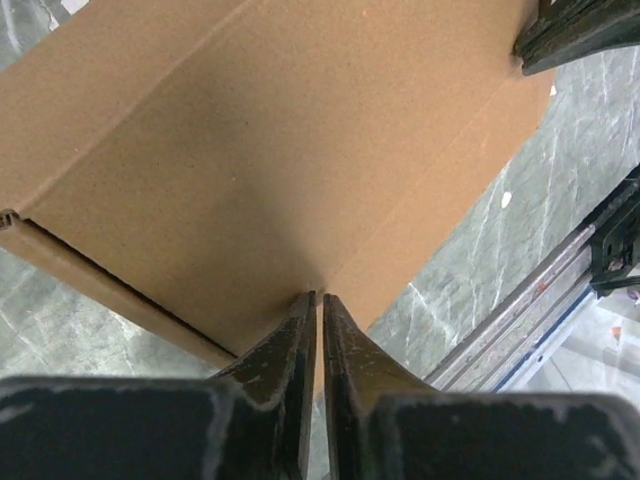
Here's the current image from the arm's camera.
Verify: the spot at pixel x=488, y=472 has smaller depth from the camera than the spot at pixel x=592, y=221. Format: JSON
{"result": true}
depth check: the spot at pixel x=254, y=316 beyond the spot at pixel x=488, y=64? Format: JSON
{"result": false}
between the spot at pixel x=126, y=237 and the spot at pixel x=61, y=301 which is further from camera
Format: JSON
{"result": "spot at pixel x=61, y=301"}
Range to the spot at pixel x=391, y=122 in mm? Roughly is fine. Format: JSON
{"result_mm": 139}
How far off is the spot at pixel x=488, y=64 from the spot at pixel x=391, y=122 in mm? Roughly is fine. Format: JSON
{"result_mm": 53}
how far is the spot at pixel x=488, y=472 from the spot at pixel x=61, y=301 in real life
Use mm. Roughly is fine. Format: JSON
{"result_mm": 159}
